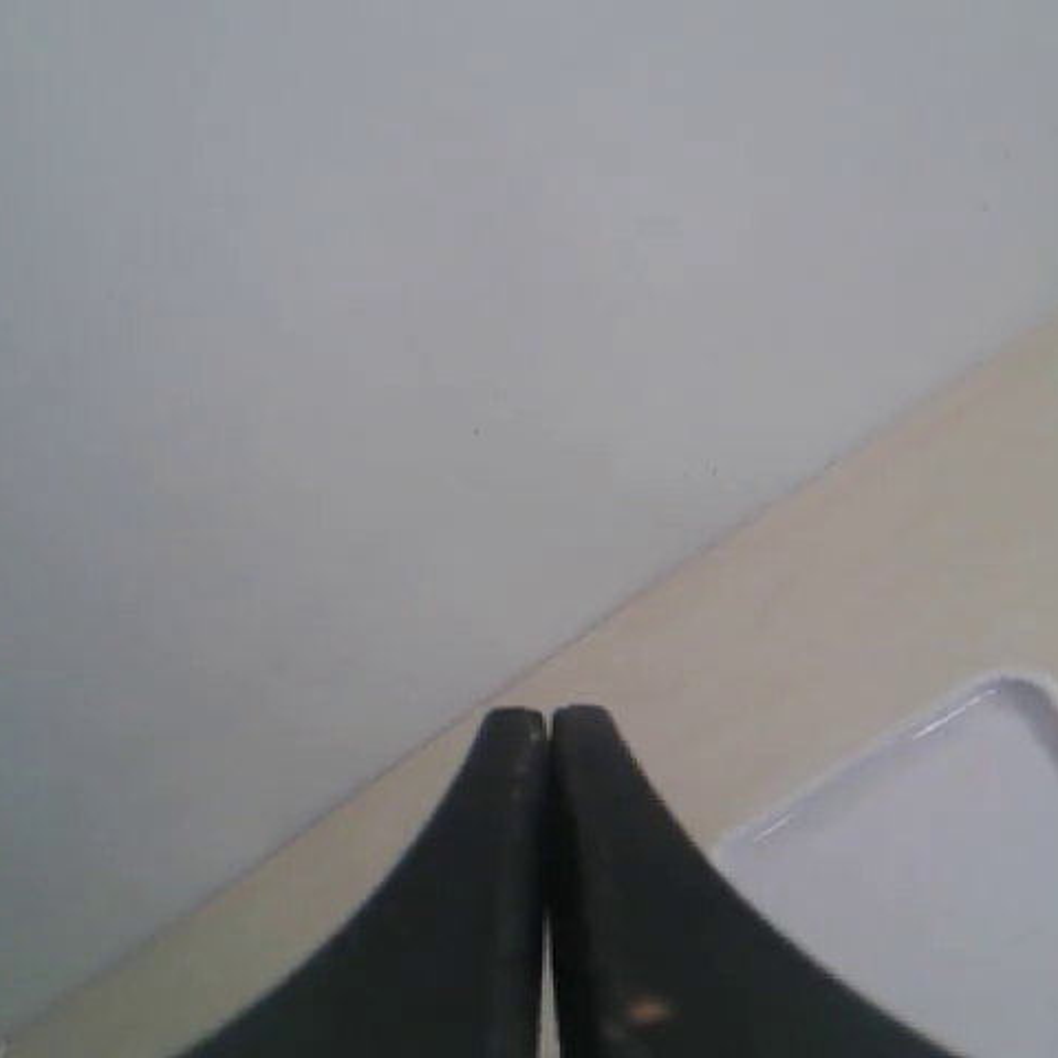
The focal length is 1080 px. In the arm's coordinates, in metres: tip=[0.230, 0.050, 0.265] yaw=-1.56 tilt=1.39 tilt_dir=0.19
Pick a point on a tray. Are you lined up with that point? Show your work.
Tray: at (984, 882)
Going straight down, the gripper lands: below the picture
Error right in the picture ~ -0.051 m
Error up in the picture ~ 0.169 m
Picture right, in the arm's axes = (cos(yaw), sin(yaw)) = (cos(-1.56), sin(-1.56)) = (0.011, -1.000)
Picture up, in the arm's axes = (-sin(yaw), cos(yaw)) = (1.000, 0.011)
Move = error right * picture right + error up * picture up = -0.051 * (0.011, -1.000) + 0.169 * (1.000, 0.011) = (0.168, 0.053) m
Target = tip + move = (0.230, 0.050) + (0.168, 0.053) = (0.398, 0.103) m
Distance to move = sqrt(0.168**2 + 0.053**2) = 0.176 m
Lined up (within 0.02 m)? 0.176 >= 0.02, so no
